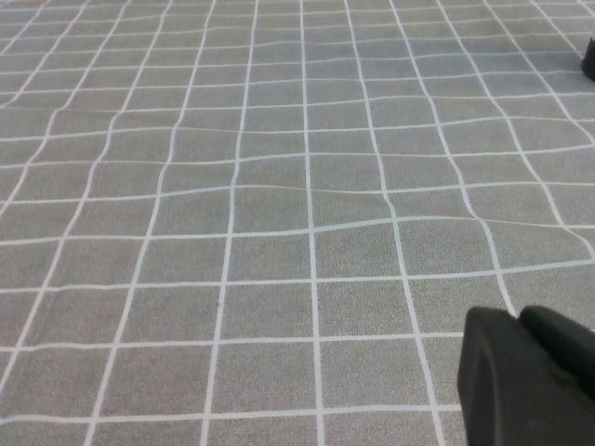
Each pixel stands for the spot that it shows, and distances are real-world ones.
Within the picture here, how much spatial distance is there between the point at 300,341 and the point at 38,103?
13.00 inches

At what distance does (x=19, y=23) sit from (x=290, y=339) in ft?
1.712

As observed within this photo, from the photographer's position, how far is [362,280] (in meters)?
0.299

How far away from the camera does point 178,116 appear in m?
0.441

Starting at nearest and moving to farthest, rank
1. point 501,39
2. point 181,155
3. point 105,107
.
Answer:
point 181,155
point 105,107
point 501,39

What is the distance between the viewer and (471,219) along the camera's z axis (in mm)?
329

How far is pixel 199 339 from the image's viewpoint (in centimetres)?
27.6

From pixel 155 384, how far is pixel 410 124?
262 mm

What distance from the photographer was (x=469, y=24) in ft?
1.774

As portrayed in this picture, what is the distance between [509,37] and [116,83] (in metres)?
0.351

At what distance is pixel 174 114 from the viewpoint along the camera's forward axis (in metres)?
0.443

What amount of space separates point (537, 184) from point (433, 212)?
7.2cm

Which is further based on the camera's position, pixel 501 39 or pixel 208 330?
pixel 501 39

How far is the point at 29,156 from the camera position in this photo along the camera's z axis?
40.7 centimetres

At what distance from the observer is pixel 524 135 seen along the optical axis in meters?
0.395

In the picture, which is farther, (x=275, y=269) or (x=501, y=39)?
(x=501, y=39)

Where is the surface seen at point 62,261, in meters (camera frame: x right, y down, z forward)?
(-0.130, 0.018, 0.322)

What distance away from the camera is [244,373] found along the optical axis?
0.260 m

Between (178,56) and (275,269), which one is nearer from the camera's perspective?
(275,269)

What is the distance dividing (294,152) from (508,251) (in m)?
0.158

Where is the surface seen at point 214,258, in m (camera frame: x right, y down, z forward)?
(-0.044, 0.016, 0.318)

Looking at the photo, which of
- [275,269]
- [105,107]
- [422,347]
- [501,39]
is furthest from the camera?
[501,39]

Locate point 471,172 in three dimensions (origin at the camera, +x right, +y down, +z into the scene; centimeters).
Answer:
(11.6, -3.7, 36.5)
